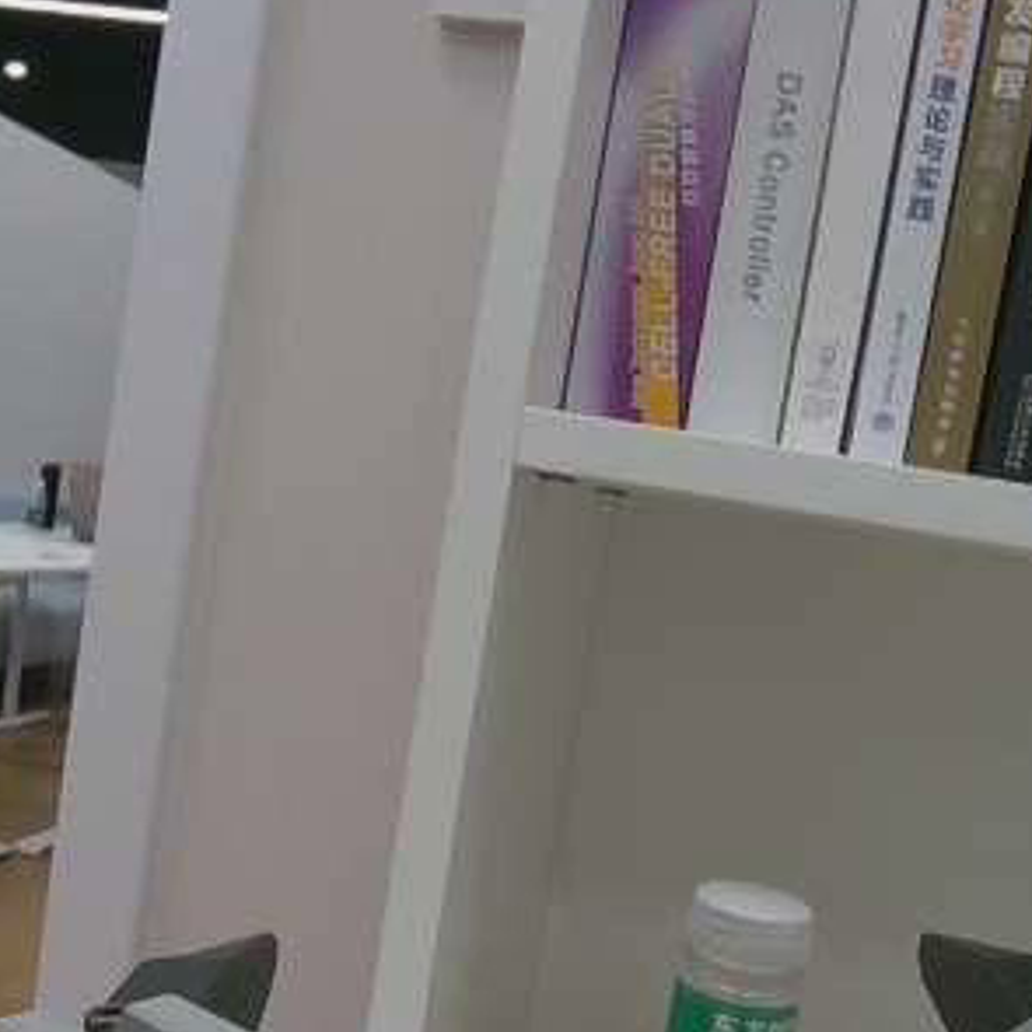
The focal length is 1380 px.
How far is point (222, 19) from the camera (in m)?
0.66
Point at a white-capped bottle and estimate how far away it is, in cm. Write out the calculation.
Position in the image: (736, 981)
Endpoints: (681, 973), (798, 992)
Span in pixels = √((798 − 681)² + (992 − 973)²) = 119 px
Physical span ≈ 3.7 cm
Depth = focal length × physical span / span in pixels = 1380 × 3.7 / 119 = 42.9 cm
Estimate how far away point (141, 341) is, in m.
0.68
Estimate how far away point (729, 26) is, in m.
0.45
